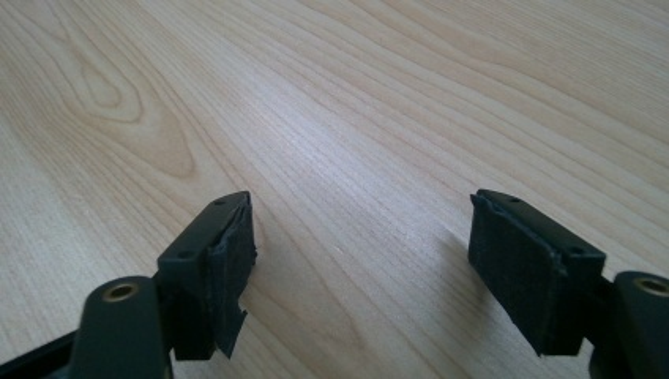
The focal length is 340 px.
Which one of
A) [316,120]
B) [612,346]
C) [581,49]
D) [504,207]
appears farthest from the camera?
[581,49]

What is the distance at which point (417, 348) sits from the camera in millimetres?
92

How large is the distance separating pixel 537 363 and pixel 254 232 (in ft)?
0.29

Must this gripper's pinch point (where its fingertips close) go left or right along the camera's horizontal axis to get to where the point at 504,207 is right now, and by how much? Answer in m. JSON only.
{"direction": "right", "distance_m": 0.029}

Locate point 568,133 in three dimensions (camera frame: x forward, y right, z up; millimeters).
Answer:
(131, 90, 21)

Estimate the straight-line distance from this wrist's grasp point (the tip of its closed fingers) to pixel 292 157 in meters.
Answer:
0.03

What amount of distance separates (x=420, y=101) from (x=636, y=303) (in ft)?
0.34

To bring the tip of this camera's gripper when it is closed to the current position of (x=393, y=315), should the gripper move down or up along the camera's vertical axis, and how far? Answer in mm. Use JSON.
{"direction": "down", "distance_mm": 29}

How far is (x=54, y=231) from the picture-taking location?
4.30 inches

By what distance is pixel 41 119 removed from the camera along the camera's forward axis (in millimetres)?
133

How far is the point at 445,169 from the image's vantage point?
122mm

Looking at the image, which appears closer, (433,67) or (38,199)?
(38,199)

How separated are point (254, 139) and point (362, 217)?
50mm

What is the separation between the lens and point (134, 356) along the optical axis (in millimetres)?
46

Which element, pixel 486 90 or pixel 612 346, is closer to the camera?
pixel 612 346

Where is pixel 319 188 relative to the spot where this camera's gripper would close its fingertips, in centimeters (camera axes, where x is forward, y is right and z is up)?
(0.5, -1.4, 0.7)

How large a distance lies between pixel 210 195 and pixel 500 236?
0.09 m

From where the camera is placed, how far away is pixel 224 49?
15.5 centimetres

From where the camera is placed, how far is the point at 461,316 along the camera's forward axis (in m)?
0.10

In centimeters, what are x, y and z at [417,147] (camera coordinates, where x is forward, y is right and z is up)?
(12.7, 3.1, 1.5)

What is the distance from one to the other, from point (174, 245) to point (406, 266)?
0.07 m

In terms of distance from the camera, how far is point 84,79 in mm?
145

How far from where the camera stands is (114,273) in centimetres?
10.2

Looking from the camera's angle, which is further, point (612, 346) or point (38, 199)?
point (38, 199)

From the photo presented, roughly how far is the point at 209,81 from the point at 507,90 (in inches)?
4.93

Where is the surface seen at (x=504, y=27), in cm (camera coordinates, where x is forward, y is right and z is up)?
(16.5, 8.2, 7.8)

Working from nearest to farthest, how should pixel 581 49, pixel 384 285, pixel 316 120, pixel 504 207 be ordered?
pixel 504 207, pixel 384 285, pixel 316 120, pixel 581 49
